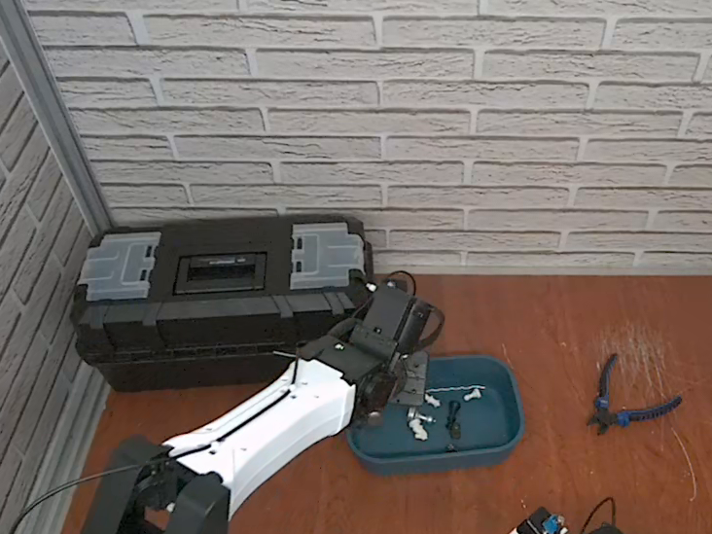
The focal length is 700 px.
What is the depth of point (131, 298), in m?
0.958
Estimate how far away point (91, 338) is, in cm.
95.6
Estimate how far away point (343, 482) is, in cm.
97.2
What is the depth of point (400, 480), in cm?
98.1
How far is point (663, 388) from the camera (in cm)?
107.9
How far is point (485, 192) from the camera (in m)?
1.150
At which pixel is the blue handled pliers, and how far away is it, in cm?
(603, 417), 103.2 cm
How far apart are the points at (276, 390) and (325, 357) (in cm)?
7.1
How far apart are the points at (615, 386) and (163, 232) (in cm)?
71.4
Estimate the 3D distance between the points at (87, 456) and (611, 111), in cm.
91.0
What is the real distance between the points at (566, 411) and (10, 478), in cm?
77.8
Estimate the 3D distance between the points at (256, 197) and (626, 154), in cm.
59.5
